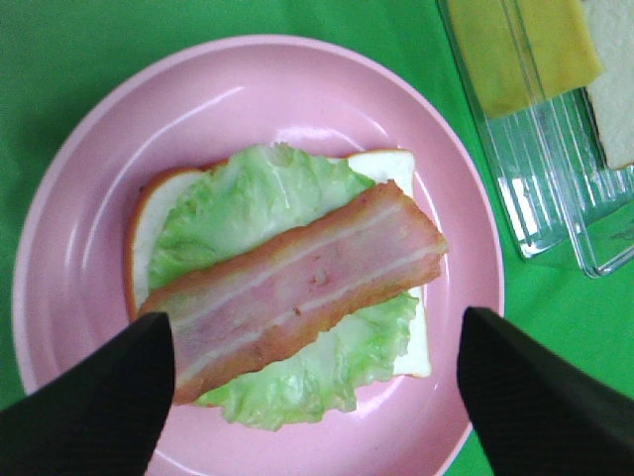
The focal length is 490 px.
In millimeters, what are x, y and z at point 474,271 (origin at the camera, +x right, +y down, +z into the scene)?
(81, 28, 248)

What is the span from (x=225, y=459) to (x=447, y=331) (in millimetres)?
122

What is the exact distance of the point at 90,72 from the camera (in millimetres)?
196

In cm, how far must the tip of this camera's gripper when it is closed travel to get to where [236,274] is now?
7.0

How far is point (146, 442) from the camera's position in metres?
0.102

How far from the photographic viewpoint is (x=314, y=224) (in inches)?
8.01

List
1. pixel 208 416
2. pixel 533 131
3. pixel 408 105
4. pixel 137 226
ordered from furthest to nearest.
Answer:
pixel 533 131 > pixel 408 105 > pixel 208 416 > pixel 137 226

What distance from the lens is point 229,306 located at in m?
0.181

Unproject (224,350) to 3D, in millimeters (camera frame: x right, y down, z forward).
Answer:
(-34, 50, 182)

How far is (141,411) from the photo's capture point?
0.099 metres

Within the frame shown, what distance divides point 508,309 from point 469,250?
64mm

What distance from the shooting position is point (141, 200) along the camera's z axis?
7.37 inches

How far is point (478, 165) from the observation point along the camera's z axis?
0.287m

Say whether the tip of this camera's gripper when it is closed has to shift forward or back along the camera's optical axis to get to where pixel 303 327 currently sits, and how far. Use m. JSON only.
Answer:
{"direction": "forward", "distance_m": 0.074}

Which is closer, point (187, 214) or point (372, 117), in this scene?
point (187, 214)

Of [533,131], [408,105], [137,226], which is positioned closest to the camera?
[137,226]

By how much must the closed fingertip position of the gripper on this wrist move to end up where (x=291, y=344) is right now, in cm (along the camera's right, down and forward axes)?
(-0.9, 1.9, 7.3)

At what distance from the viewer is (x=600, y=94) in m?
0.316

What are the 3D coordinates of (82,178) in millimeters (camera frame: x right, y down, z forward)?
(-82, -14, 174)

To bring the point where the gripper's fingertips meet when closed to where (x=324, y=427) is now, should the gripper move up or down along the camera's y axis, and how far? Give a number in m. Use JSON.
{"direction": "down", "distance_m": 0.066}

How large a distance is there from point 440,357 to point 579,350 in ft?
0.397

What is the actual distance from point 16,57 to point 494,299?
0.233m

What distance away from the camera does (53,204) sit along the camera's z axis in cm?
16.6

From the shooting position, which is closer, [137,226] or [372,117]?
[137,226]

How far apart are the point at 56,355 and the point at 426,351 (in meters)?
0.156

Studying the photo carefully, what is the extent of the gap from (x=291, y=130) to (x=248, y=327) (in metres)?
0.090

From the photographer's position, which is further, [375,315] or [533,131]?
[533,131]
